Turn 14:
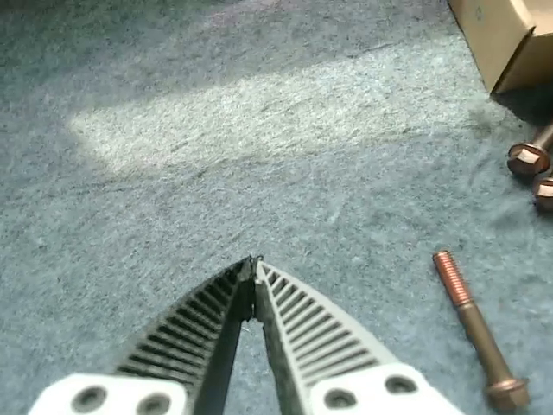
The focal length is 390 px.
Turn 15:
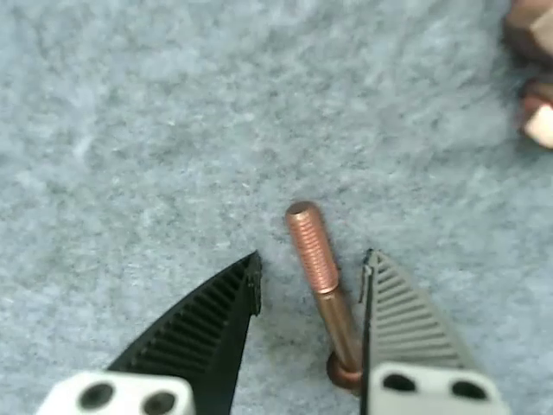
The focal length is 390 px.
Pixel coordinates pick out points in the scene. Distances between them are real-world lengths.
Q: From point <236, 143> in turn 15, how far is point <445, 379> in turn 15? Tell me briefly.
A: About 6.7 centimeters apart.
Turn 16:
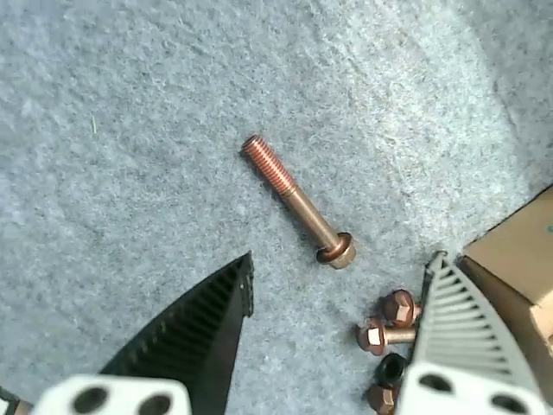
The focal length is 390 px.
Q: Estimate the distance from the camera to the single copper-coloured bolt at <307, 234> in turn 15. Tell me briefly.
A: Roughly 10.5 centimeters.
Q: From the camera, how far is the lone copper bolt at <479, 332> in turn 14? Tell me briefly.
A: It's 18.2 centimeters away.
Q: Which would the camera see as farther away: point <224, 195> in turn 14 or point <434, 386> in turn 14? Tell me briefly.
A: That would be point <224, 195> in turn 14.
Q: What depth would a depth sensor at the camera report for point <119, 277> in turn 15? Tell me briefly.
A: It's 12.5 centimeters away.
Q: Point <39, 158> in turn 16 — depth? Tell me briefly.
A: Somewhere near 15.8 centimeters.
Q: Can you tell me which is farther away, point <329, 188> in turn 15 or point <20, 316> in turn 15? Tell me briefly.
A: Point <20, 316> in turn 15, it's more distant.
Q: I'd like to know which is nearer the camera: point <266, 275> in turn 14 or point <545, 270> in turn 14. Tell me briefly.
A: Looks like point <266, 275> in turn 14.
